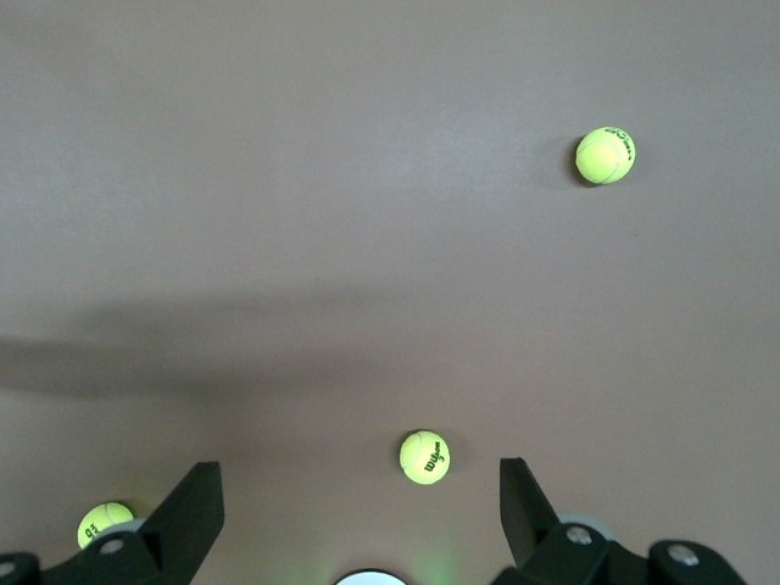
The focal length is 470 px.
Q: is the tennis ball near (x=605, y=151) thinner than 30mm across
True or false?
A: false
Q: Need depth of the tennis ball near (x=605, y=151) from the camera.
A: 552mm
